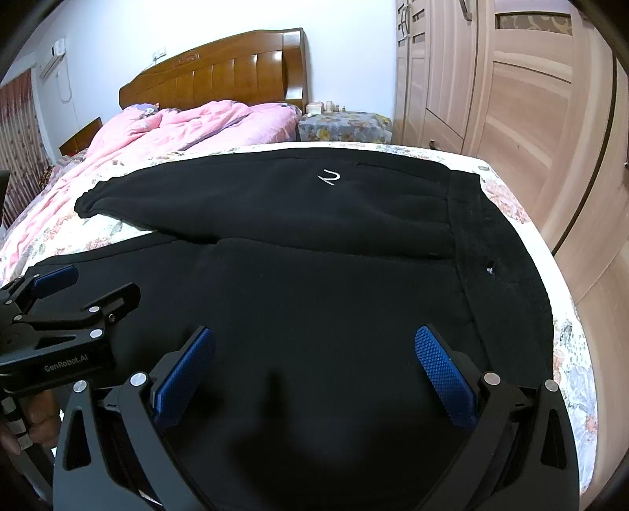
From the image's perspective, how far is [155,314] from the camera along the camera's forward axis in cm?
19.0

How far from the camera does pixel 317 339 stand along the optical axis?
0.17 meters

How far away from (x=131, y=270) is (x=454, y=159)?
55.1 centimetres

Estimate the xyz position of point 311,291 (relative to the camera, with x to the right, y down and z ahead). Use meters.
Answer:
(-0.003, 0.024, 0.191)

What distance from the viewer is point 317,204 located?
0.27 m

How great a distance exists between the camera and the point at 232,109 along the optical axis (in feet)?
3.64

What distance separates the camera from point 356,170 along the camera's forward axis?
0.33 metres

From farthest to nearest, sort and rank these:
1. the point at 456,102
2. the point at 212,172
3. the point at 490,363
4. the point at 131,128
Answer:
the point at 131,128
the point at 456,102
the point at 212,172
the point at 490,363

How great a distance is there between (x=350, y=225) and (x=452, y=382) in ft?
0.55

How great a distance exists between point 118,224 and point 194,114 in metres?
1.25

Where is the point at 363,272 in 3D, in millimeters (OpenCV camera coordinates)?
(39, 9, 199)

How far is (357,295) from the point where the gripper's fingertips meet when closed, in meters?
0.07

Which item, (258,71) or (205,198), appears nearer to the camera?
(205,198)

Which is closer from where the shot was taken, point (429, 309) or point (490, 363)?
point (490, 363)

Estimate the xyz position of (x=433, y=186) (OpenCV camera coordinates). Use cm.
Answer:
(15.8, -10.1, 28.8)

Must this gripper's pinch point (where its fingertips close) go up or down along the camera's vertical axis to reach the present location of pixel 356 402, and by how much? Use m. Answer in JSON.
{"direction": "down", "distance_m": 0.055}

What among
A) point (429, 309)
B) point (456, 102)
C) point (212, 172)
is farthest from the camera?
point (456, 102)

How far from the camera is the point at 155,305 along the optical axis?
19.7 centimetres

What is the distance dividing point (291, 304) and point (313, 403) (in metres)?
0.08

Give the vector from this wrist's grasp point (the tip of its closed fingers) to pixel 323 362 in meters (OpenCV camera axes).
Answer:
(0.004, 0.033, 0.028)

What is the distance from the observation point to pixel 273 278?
0.20 meters

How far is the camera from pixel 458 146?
0.52m

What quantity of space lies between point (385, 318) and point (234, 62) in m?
1.84

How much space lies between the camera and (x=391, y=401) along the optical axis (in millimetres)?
134

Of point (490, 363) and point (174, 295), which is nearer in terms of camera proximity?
point (490, 363)

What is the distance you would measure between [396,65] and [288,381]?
179.2 cm

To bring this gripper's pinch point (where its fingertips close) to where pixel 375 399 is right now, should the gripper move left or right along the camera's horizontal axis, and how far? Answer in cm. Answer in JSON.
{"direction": "right", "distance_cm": 3.7}
